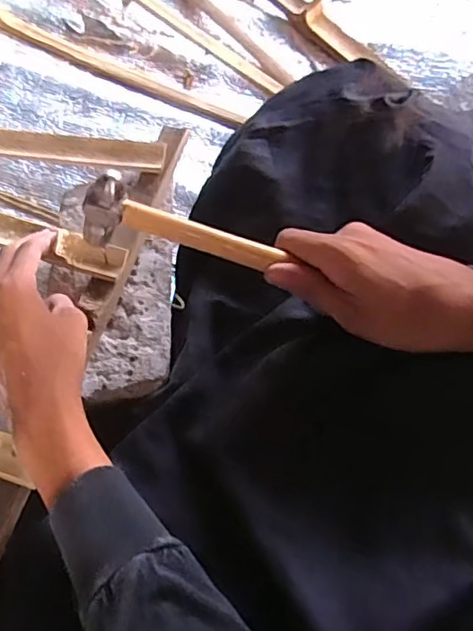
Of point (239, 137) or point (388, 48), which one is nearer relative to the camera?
point (239, 137)

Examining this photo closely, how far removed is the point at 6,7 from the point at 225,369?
0.60m

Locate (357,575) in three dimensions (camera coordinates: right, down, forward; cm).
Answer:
(6.6, 15.5, 36.4)

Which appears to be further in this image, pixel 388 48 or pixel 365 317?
pixel 388 48

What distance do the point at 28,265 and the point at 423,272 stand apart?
0.28 metres

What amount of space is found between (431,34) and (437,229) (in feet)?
1.45

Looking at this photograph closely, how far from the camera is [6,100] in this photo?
25.36 inches

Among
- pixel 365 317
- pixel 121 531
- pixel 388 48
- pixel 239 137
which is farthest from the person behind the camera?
pixel 388 48

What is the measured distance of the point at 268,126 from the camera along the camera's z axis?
517 millimetres

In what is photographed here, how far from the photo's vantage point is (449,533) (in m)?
0.38

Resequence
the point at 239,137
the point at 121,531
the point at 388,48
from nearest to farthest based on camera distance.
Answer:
the point at 121,531, the point at 239,137, the point at 388,48

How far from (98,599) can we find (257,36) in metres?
0.70

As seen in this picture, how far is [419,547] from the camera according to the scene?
0.37m

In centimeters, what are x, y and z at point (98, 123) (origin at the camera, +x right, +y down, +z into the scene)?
(-17.5, -23.8, 65.5)

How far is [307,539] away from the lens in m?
0.38

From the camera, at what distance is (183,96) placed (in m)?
0.69

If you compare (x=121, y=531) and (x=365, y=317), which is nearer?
(x=121, y=531)

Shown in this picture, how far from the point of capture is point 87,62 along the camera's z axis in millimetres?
688

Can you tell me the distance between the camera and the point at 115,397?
1.524ft

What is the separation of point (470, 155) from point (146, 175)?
27.7 centimetres

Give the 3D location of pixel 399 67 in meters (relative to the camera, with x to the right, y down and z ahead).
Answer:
(0.196, -0.319, 0.749)

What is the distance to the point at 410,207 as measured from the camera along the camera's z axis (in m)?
0.45

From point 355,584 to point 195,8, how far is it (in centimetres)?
70.7
